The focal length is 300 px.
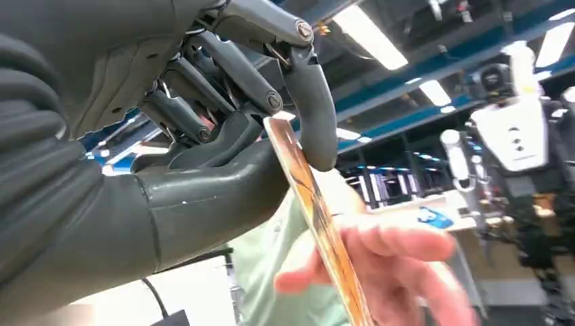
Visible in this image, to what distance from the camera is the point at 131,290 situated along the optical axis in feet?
1.46
